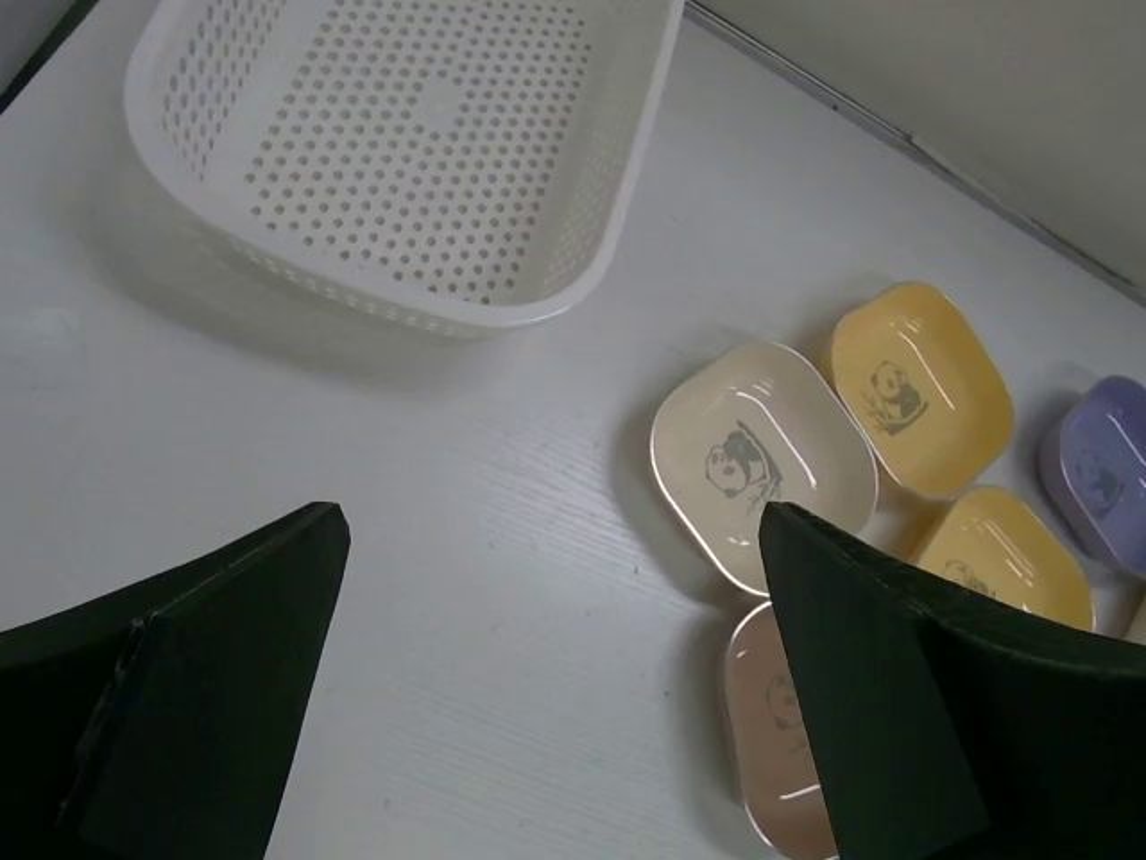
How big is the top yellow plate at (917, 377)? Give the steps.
Real size ≈ 14.3 cm
Edges: (869, 303), (976, 475)
Size in pixels = √((976 - 869)² + (475 - 303)²) = 203 px
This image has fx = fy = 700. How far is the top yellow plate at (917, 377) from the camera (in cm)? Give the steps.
Distance from the camera = focal length · real size / size in pixels = 700 · 14.3 / 203 = 49.3 cm
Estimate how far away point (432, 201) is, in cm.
43.0
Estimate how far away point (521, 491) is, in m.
0.41
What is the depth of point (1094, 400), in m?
0.56
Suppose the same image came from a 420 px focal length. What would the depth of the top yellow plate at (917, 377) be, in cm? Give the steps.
Distance from the camera = focal length · real size / size in pixels = 420 · 14.3 / 203 = 29.6 cm
